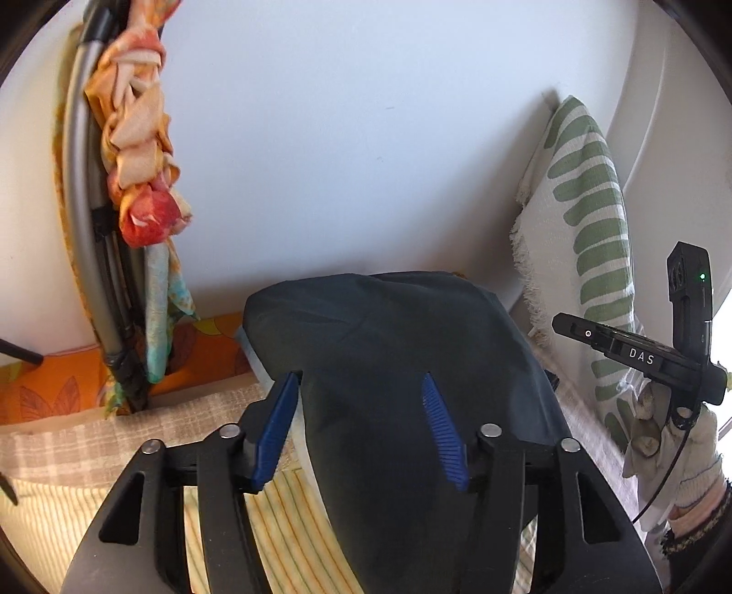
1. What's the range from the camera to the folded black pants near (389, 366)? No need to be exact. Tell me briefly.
It's 192 mm away.
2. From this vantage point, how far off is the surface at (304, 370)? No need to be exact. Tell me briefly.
It's 159 mm away.
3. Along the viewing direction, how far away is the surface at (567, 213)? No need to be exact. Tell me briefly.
It's 332 mm away.
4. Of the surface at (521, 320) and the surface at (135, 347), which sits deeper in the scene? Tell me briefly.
The more distant is the surface at (521, 320).
